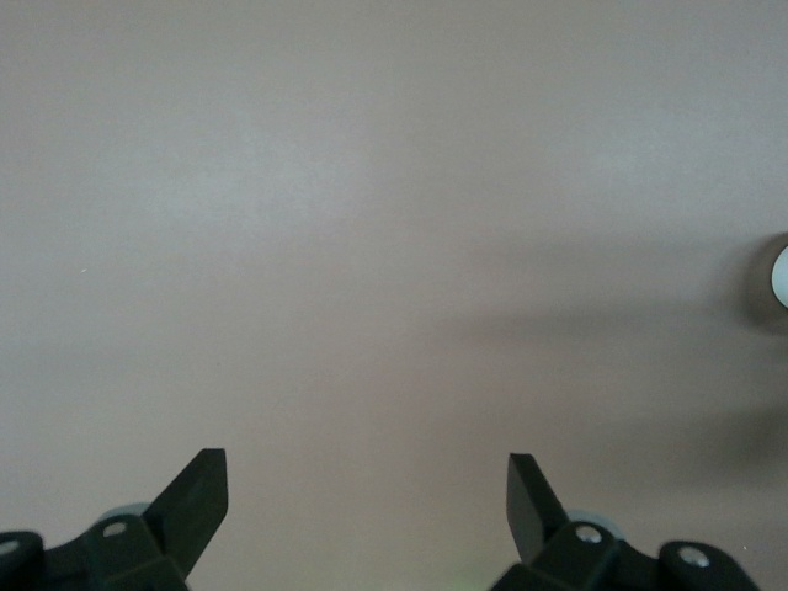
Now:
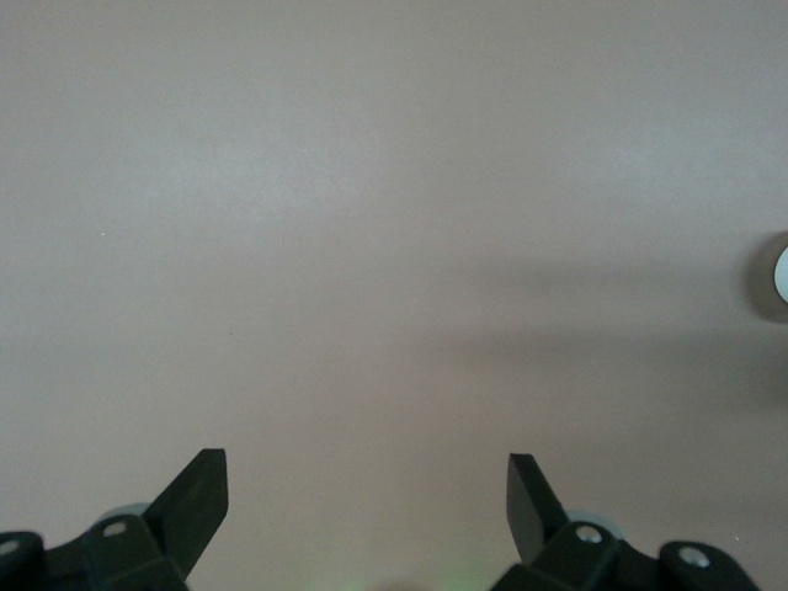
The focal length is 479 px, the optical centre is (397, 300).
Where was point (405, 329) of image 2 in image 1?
[398, 334]
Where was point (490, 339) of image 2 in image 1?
[483, 343]
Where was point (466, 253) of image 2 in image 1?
[457, 258]
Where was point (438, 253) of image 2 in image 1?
[430, 258]
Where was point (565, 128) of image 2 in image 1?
[558, 132]
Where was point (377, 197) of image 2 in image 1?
[368, 204]
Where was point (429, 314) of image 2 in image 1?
[421, 319]
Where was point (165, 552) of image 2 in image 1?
on the gripper
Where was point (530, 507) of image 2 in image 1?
on the gripper
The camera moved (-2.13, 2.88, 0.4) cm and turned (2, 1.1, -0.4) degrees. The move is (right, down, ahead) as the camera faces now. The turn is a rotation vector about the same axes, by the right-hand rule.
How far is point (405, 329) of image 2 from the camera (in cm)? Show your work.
In image 1: (398, 334)
Lens distortion: small
Corrected for the turn = (398, 334) rotated by (-2, -1.1, 0.4) degrees = (388, 351)
Shift in y = 351 - 329 = 22 px
Pixels from centre = 351 - 300 = 51 px
Depth = (focal length * move down - pixels from centre * move ahead) / shift = (479 * 2.88 - 51 * 0.4) / 22 = (1379.52 - 20.4) / 22 = 1359.12 / 22 = 61.8 cm
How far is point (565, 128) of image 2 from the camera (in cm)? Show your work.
In image 1: (558, 132)
Lens distortion: small
Corrected for the turn = (558, 132) rotated by (-2, -1.1, 0.4) degrees = (547, 153)
Shift in y = 153 - 128 = 25 px
Pixels from centre = 153 - 300 = -147 px
Depth = (focal length * move down - pixels from centre * move ahead) / shift = (479 * 2.88 - (-147) * 0.4) / 25 = (1379.52 - (-58.8)) / 25 = 1438.32 / 25 = 57.5 cm
